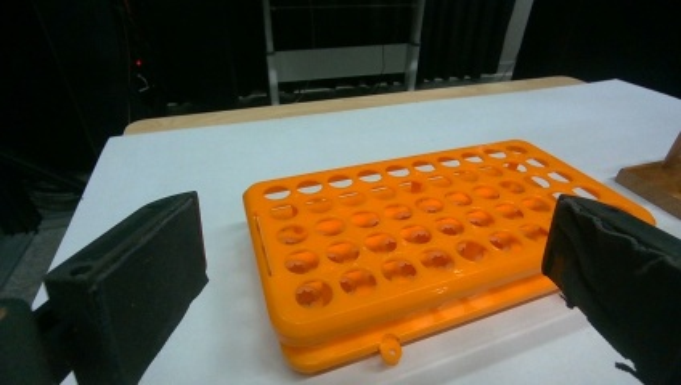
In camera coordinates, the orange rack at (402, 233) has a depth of 0.208 m.
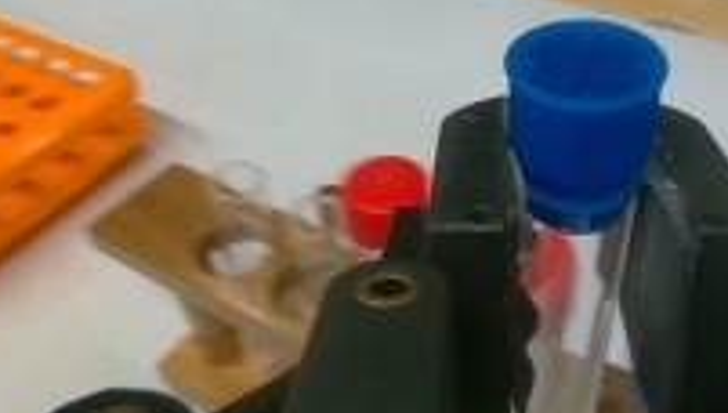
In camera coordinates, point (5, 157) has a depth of 0.346 m.
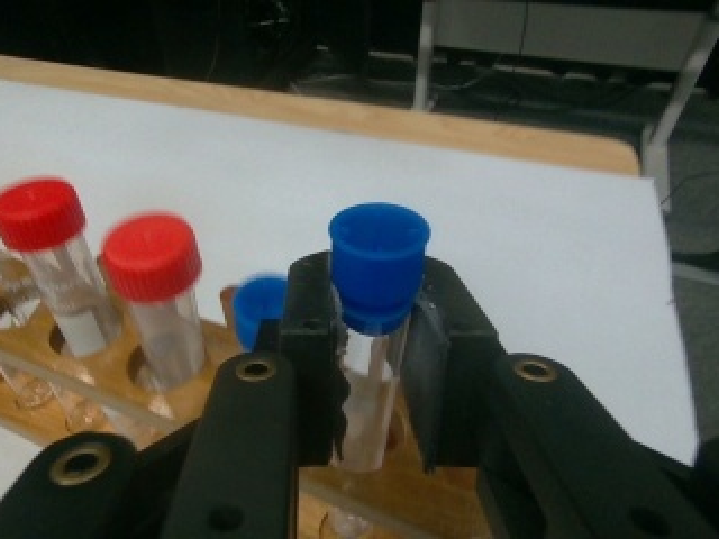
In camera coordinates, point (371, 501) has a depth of 0.095 m.
